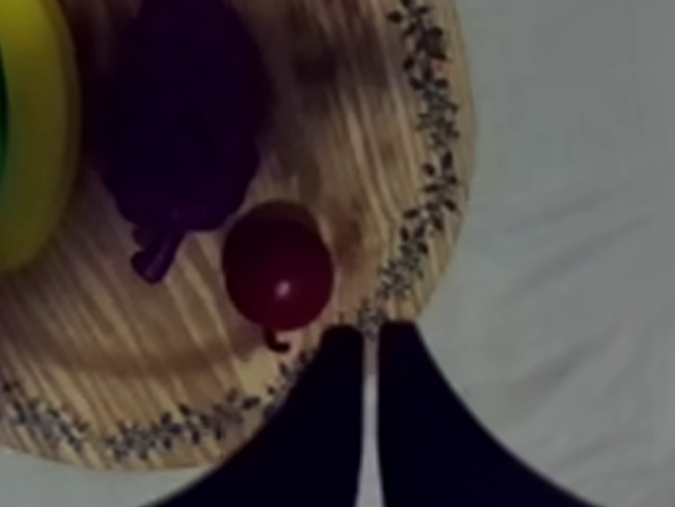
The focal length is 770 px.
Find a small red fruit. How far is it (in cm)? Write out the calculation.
Location: (278, 269)
Edges: (249, 214), (305, 326)
Apparent size = sqrt((305 - 249)^2 + (326 - 214)^2) = 125 px
True size: about 5.4 cm
Distance from the camera = focal length * true size / apparent size = 770 * 5.4 / 125 = 33.3 cm
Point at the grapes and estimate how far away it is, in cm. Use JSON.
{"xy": [186, 104], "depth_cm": 28.1}
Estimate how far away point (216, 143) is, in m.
0.285
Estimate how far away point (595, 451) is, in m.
0.433
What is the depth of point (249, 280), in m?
0.311
